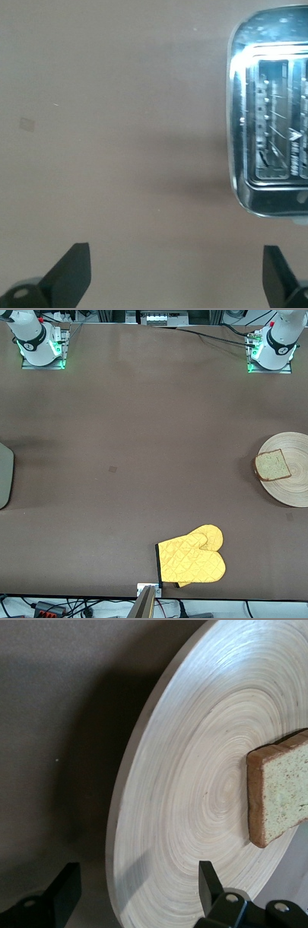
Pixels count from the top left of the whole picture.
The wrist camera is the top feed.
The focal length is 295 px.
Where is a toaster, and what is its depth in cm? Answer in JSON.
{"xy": [299, 109], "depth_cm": 34.1}
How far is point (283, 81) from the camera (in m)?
0.348
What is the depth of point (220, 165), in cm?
54.9
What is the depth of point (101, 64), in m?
0.530
